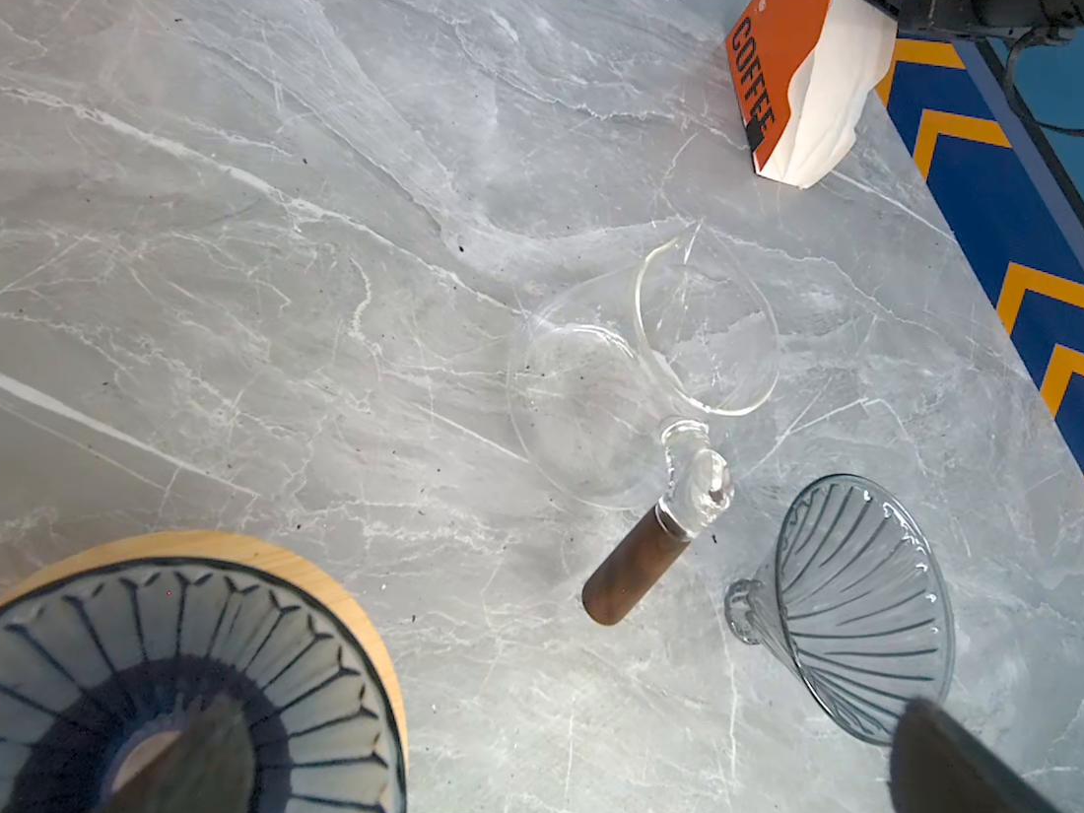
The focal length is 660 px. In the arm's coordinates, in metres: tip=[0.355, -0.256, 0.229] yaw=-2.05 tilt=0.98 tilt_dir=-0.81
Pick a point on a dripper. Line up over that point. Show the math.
Dripper: pixel (83, 756)
Where the gripper would land: (335, 711)
Gap right in the image ≈ -0.072 m
Gap up in the image ≈ -0.007 m
Image right, in the arm's axes = (cos(yaw), sin(yaw)) = (cos(-2.05), sin(-2.05)) = (-0.461, -0.887)
Image up, in the arm's axes = (-sin(yaw), cos(yaw)) = (0.887, -0.461)
Move = gap right * image right + gap up * image up = -0.072 * (-0.461, -0.887) + (-0.007) * (0.887, -0.461) = (0.027, 0.067) m
Goal = tip + move = (0.355, -0.256) + (0.027, 0.067) = (0.382, -0.189) m
Length of the move = sqrt(0.027^2 + 0.067^2) = 0.072 m
Already lined up (within 0.02 m)? 0.072 >= 0.02, so no
